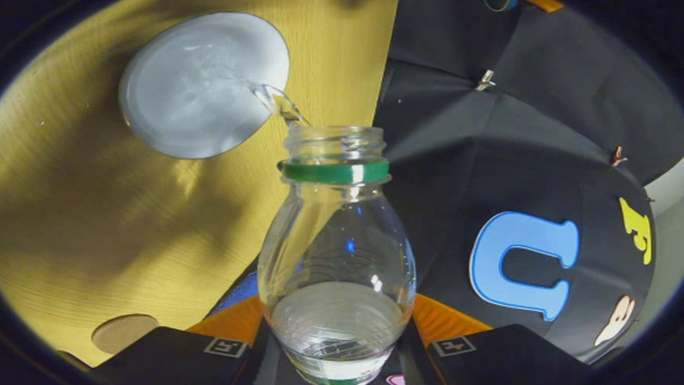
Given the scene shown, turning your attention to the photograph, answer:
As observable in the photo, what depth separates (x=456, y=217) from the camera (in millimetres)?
554

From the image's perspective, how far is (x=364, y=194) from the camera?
0.281ft

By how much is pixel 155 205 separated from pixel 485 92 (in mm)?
678

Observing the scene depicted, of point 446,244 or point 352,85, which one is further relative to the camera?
point 446,244

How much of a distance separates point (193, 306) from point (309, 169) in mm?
222

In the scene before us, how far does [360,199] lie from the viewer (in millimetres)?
85

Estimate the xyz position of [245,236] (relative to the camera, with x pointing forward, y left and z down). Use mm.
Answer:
(243, 98, 49)

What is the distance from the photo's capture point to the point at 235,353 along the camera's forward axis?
0.064 m

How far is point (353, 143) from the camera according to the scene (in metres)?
0.081

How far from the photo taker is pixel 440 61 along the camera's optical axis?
473 millimetres

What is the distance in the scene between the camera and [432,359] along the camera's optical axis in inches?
2.55

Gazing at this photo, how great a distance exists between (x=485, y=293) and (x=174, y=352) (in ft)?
1.874

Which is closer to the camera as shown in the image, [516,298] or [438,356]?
[438,356]

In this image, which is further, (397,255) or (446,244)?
(446,244)

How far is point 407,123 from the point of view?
555 mm

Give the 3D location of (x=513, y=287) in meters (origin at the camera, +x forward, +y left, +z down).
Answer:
(0.434, -0.391, 0.225)

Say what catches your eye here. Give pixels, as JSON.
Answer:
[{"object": "cup", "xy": [203, 82]}, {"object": "coaster", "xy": [123, 332]}, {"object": "thin stream", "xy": [278, 102]}]

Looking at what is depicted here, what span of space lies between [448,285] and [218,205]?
20.25 inches
